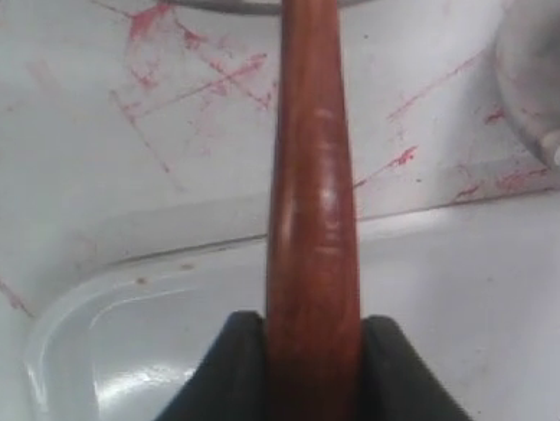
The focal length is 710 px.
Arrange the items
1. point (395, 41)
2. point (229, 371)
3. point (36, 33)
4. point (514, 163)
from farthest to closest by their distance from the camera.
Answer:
point (514, 163), point (395, 41), point (36, 33), point (229, 371)

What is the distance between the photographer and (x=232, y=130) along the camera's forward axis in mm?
207

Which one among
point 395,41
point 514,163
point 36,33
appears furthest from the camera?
point 514,163

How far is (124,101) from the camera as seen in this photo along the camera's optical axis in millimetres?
191

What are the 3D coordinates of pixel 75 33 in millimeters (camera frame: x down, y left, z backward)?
(-44, 50, -179)

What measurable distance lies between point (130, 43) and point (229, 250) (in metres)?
0.072

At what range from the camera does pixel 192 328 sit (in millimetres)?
236

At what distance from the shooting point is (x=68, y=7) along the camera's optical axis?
0.575 feet

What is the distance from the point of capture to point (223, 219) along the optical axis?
0.220 m

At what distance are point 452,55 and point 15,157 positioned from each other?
133 millimetres

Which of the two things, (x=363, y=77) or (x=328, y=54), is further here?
(x=363, y=77)

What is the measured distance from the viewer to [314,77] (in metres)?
0.109

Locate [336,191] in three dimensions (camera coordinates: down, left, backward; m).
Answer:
(-0.003, -0.009, -0.107)

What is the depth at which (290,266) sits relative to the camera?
106mm

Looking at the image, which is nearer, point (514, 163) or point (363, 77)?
point (363, 77)

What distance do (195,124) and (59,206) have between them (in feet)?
0.142

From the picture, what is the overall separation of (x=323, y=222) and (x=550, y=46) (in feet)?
0.398

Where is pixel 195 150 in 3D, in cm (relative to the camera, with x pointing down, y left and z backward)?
(-1.7, 2.4, -20.6)

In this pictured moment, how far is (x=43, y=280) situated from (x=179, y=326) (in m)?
0.047

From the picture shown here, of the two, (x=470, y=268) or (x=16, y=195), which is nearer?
(x=16, y=195)

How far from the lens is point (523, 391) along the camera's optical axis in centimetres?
32.6

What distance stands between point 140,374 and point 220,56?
10.9 cm

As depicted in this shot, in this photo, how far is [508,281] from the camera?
28.6cm
